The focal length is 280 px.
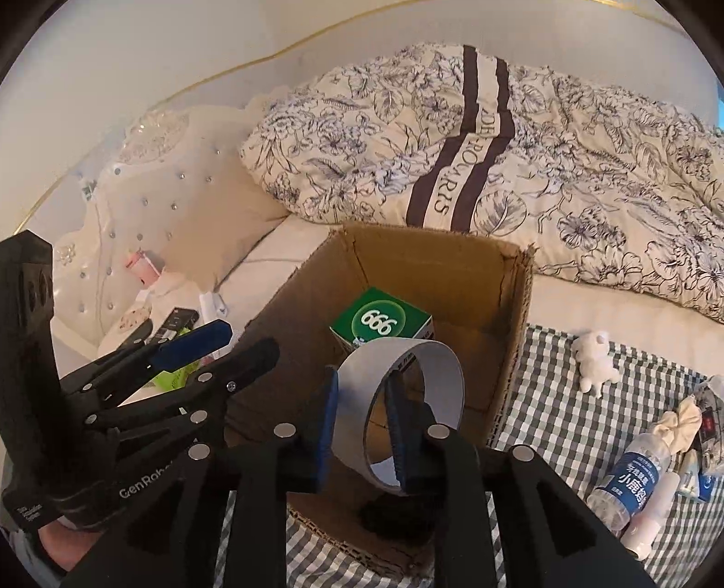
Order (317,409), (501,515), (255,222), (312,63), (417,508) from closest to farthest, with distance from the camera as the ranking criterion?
(501,515) → (317,409) → (417,508) → (255,222) → (312,63)

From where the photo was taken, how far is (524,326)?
0.592 feet

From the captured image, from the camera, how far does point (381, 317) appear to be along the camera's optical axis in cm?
30.7

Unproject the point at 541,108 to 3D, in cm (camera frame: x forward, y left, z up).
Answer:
(50.1, -46.0, 48.4)

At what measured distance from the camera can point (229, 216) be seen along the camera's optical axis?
0.726m

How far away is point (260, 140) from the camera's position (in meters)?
0.666

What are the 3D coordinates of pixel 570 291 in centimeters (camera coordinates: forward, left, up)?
(33.8, -31.0, 0.7)

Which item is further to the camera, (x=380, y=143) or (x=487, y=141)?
(x=380, y=143)

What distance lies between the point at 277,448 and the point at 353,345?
9.21 inches

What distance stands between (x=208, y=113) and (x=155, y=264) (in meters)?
0.684

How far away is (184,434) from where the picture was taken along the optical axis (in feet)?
0.232

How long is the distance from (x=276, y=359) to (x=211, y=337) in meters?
0.056

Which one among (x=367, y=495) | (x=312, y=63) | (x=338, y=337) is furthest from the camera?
(x=312, y=63)

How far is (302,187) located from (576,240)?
603 mm

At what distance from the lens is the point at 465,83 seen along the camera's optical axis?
1.672 ft

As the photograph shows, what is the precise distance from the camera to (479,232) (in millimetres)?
414

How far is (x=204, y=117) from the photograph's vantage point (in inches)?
35.41

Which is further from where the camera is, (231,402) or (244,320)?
(244,320)

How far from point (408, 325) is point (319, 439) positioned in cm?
22.7

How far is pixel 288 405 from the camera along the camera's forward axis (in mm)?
308

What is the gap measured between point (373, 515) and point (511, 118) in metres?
0.782

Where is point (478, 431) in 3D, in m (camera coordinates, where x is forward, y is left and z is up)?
(0.260, -0.126, -0.146)

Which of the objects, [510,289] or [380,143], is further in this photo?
[380,143]
